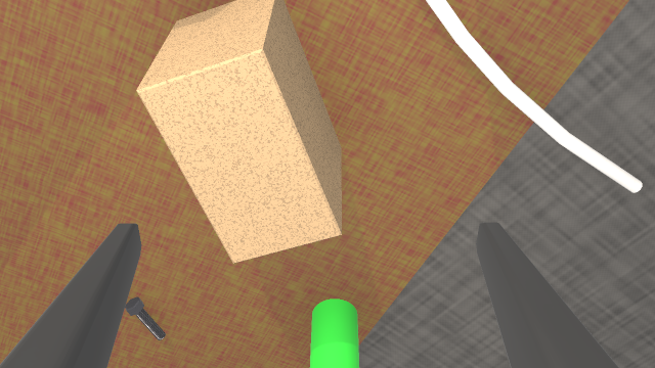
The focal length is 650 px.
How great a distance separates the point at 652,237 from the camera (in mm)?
353

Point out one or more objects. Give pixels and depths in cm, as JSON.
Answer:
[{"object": "bolt", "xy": [144, 317], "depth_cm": 38.2}, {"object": "box", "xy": [248, 127], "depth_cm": 23.6}, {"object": "cylinder", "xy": [335, 335], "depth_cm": 35.7}]

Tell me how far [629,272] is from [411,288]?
0.123 metres

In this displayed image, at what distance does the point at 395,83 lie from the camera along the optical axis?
30.4 centimetres

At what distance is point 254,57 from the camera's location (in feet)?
0.725

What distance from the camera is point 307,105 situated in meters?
0.268

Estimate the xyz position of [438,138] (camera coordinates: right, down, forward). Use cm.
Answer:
(5.5, -2.2, 32.0)

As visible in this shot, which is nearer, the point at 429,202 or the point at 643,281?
the point at 429,202

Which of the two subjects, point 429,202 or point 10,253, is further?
point 10,253

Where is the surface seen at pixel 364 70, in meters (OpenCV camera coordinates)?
(0.017, -0.053, 0.300)

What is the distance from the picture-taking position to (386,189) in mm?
337

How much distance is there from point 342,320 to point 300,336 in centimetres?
4.4

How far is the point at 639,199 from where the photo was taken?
34.0cm

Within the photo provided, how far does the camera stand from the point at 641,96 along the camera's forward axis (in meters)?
0.306

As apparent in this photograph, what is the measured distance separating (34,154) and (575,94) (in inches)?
10.51

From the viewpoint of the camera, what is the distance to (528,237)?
35.4 cm

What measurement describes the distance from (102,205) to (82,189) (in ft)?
0.045

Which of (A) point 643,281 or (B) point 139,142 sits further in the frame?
(A) point 643,281
